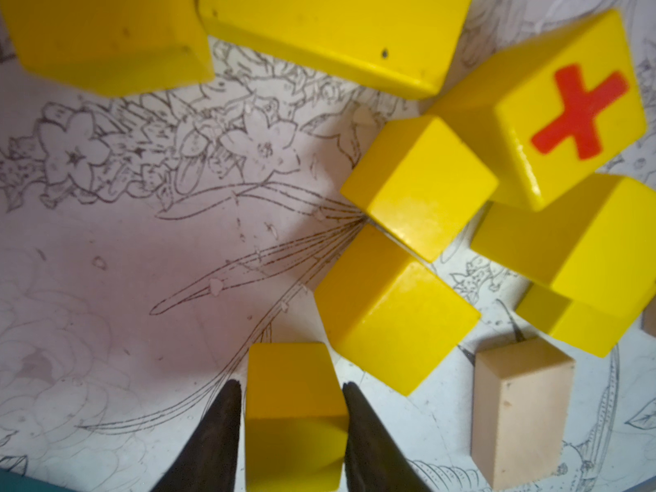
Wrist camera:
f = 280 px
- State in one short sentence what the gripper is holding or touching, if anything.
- The gripper appears to have a yellow block between its dark fingers.
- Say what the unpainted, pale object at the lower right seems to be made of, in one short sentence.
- It seems to be made of bare wood.
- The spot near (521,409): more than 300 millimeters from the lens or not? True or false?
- false
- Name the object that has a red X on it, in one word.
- Block
